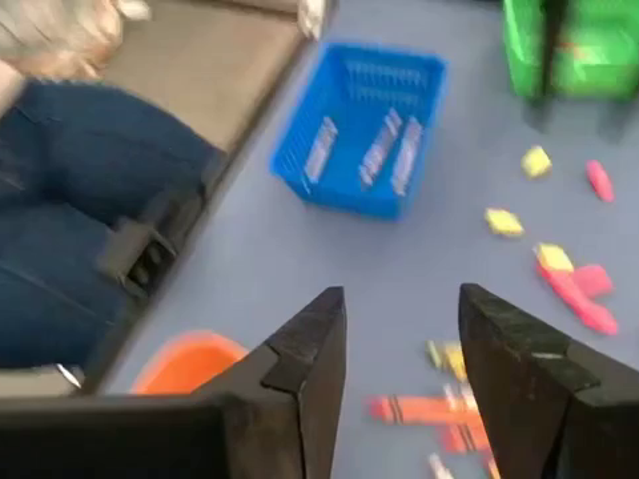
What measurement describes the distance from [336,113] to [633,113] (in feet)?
0.92

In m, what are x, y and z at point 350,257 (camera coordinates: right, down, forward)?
(0.027, 0.015, 0.357)

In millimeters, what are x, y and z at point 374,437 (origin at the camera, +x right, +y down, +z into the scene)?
(38, 134, 292)

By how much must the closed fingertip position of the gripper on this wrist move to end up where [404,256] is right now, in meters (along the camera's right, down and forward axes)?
(0.048, -0.005, 0.241)

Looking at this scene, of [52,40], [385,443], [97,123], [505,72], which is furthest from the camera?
[52,40]

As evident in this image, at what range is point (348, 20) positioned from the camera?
49.4 centimetres

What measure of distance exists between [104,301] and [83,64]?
1.55 meters

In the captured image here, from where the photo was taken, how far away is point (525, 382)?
6.7cm

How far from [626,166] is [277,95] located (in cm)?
33.6

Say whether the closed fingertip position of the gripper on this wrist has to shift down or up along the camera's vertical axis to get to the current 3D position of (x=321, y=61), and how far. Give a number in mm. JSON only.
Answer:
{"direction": "up", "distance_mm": 174}

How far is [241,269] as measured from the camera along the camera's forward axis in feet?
1.20

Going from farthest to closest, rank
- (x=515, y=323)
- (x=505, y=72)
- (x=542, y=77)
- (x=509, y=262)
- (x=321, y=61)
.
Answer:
1. (x=505, y=72)
2. (x=321, y=61)
3. (x=509, y=262)
4. (x=542, y=77)
5. (x=515, y=323)

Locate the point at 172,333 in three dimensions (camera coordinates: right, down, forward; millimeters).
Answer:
(-113, 73, 350)

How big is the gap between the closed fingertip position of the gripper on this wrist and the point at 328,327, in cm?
3.3

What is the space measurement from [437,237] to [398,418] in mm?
144

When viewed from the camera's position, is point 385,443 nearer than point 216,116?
Yes

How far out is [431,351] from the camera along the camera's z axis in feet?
1.02

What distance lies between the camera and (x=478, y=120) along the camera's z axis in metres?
0.40

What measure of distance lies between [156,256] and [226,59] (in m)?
1.51

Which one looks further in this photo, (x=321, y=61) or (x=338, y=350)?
(x=321, y=61)

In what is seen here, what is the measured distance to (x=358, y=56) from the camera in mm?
392

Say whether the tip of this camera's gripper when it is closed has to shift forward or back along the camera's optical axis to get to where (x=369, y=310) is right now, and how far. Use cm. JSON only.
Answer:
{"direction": "forward", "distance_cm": 22.5}

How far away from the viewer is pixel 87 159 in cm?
61.1

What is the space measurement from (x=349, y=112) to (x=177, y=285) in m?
0.22

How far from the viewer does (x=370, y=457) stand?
28.7 cm

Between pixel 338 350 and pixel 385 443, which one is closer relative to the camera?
pixel 338 350

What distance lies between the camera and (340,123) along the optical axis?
0.42 meters
